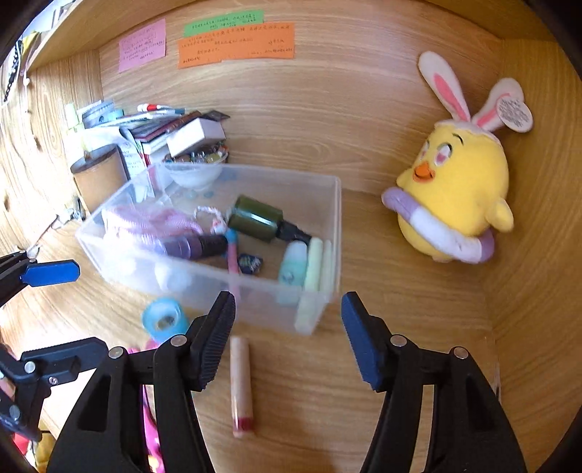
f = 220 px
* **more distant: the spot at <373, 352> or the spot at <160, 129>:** the spot at <160, 129>
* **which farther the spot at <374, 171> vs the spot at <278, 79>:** the spot at <374, 171>
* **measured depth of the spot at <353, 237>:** 28.2 centimetres
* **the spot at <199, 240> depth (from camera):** 19.7 centimetres
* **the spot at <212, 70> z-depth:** 27.7 centimetres
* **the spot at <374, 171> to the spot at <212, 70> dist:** 31.8 centimetres
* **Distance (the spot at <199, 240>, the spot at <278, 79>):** 26.3 centimetres
